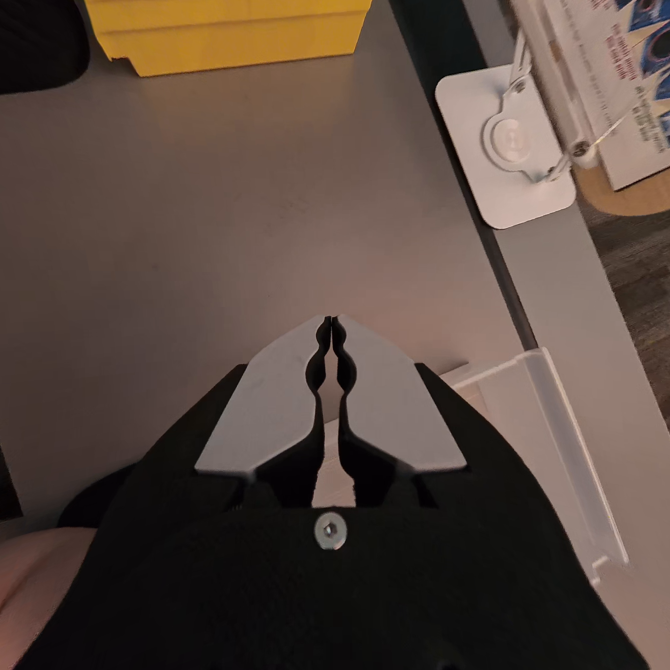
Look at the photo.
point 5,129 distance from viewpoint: 0.290 meters
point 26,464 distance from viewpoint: 0.268 meters
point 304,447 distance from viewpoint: 0.070 meters
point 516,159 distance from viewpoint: 0.393 meters
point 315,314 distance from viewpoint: 0.333 meters
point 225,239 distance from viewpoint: 0.322 meters
